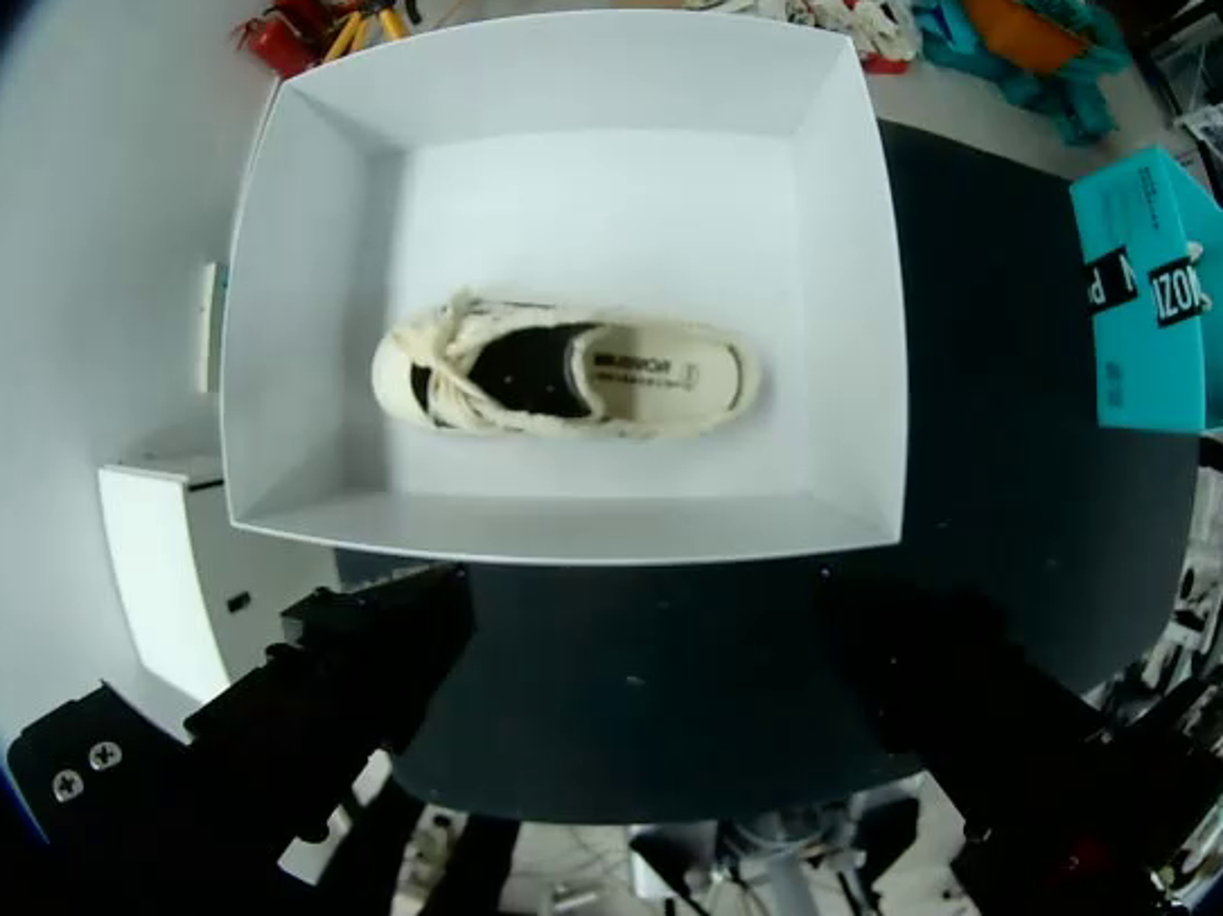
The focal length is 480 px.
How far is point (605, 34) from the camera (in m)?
0.226
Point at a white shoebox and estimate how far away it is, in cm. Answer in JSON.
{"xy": [680, 165], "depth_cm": 34.3}
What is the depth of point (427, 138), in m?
0.330
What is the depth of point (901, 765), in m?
0.350
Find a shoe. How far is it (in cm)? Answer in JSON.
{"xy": [479, 364], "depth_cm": 28.0}
